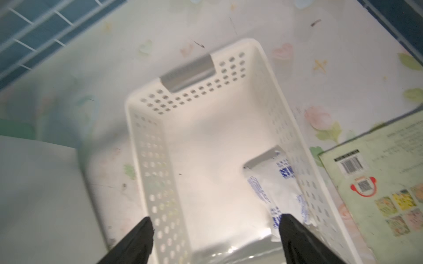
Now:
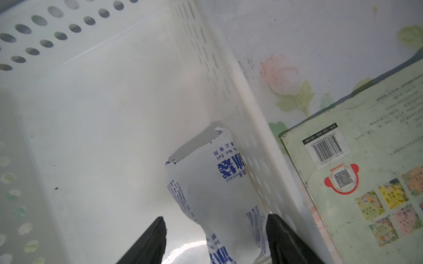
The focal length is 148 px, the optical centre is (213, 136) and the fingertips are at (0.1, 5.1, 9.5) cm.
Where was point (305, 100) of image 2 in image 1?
[335, 134]
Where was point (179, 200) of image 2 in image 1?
[256, 187]
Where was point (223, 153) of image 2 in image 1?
[282, 164]
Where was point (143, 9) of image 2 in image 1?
[235, 82]
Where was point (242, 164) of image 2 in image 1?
[292, 171]
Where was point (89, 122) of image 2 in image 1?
[200, 140]
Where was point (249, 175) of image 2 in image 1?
[296, 178]
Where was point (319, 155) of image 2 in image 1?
[346, 169]
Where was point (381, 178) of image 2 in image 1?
[393, 188]
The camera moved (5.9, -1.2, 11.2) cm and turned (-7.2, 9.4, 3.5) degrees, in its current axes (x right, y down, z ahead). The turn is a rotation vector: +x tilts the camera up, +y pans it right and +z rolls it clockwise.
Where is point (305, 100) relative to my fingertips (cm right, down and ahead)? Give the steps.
Match in image 1: (335, 134)
Lens distortion: small, but non-square pixels can throw off triangulation
Depth ≈ 14.7 cm
Right of the camera ≈ 9.1 cm
Down from the camera ≈ -3.4 cm
Offset = (right, down, depth) - fingertips = (9.1, -3.4, 14.7) - (0.1, 5.1, 9.5) = (9.0, -8.5, 5.2) cm
Between the fingers? no
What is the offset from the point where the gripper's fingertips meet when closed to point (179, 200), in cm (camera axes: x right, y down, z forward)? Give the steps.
Match in image 1: (256, 187)
Lens distortion: small
Without the rotation = (256, 187) rotated by (7.2, -9.4, -3.5) degrees = (232, 164)
Parallax in x = 232 - 179 = 53 px
Pixels from centre = 232 - 213 = 19 px
Depth = (focal length × move right - pixels from centre × move ahead) / parallax = (148 × 5.9 - 19 × 11.2) / 53 = (873.2 - 212.8) / 53 = 660.4 / 53 = 12.5 cm
Right of the camera ≈ -2.9 cm
Down from the camera ≈ 5.0 cm
Offset = (right, down, depth) - fingertips = (-2.9, 5.0, 12.5) - (0.1, 5.1, 9.5) = (-3.0, -0.1, 3.0) cm
Between the fingers? no
